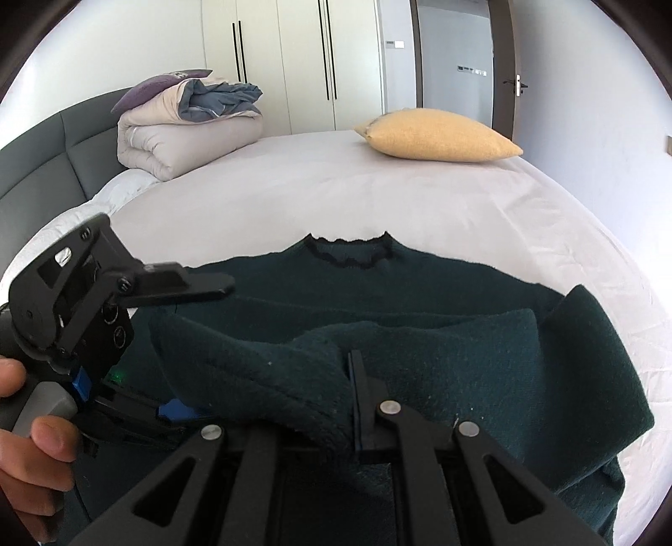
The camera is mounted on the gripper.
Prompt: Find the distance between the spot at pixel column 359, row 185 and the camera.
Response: 0.458 metres.

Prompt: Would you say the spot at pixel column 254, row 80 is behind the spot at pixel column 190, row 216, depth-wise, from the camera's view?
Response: Yep.

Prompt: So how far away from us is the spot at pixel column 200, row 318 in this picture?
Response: 0.213 metres.

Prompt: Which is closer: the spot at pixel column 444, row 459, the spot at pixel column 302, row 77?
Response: The spot at pixel column 444, row 459.

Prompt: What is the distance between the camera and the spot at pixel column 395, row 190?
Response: 0.425 metres.

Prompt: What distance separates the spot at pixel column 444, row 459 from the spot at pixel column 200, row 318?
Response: 0.221 metres.

